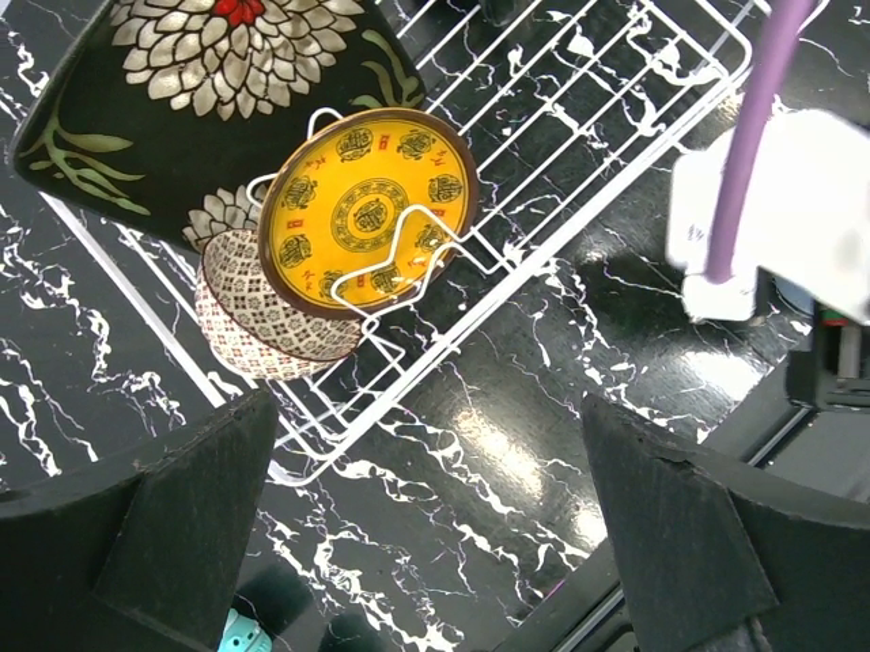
Is a right pan the correct fix for the dark floral plate at (180, 101) being off-centre? Answer: no
Would cropping away the left half of this picture keep the part of the dark floral plate at (180, 101) in view? Answer: no
